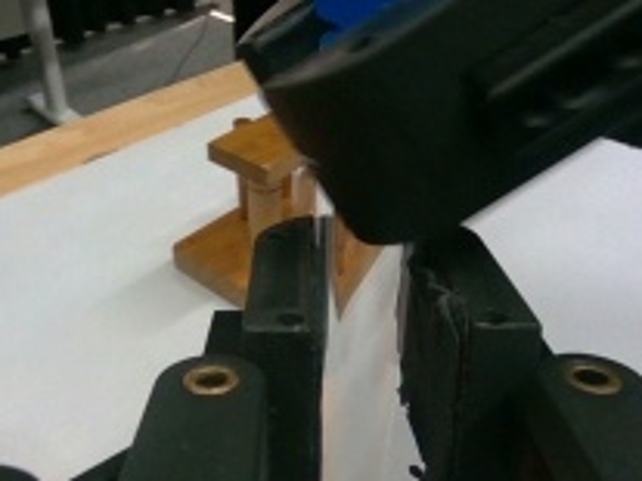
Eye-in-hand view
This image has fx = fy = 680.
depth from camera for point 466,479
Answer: Approximately 0.081 meters.
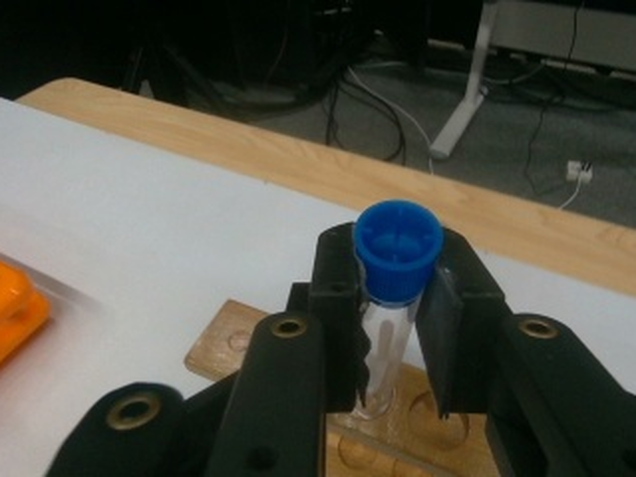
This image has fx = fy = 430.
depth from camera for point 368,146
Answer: Approximately 1.504 meters.
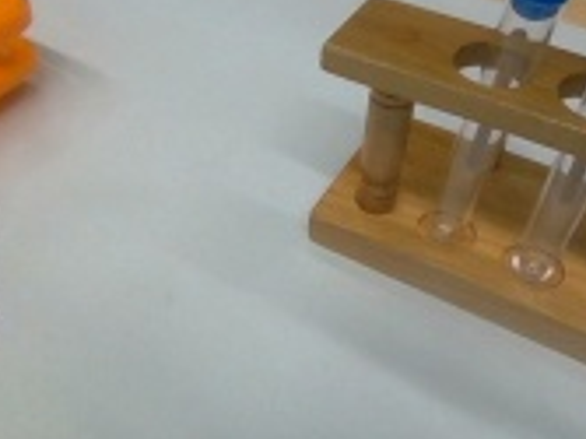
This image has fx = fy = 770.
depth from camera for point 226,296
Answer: Approximately 0.261 meters.
